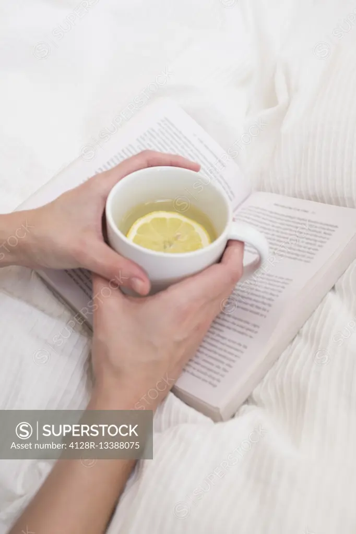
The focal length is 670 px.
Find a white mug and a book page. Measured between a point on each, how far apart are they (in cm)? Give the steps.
White mug: pixel (182, 198), depth ≈ 50.0 cm
Book page: pixel (127, 145), depth ≈ 57.8 cm
Offset in the image plane ≈ 7.3 cm
Depth offset = 57.8 - 50.0 = 7.8 cm
Total distance = √(offset in the image plane² + depth offset²) = √(7.3² + 7.8²) = 10.7 cm
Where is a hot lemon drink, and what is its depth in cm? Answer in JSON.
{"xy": [168, 227], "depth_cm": 49.0}
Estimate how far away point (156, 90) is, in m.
0.634
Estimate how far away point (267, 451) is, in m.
0.435
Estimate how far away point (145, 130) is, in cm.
58.4
